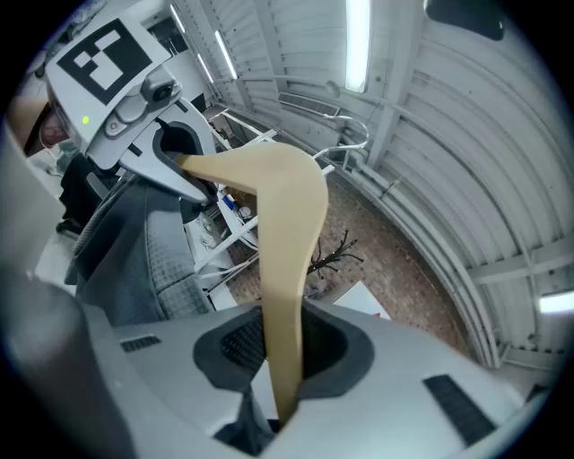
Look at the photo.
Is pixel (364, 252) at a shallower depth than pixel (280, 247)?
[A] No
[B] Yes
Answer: A
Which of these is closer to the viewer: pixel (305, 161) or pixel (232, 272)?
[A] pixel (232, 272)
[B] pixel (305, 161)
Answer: B
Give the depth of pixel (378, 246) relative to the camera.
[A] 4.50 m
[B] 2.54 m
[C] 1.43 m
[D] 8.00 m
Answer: C
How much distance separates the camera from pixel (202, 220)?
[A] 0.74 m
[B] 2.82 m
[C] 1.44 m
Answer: C
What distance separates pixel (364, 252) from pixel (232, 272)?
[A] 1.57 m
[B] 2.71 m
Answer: A
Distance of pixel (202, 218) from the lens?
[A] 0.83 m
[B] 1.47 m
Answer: B
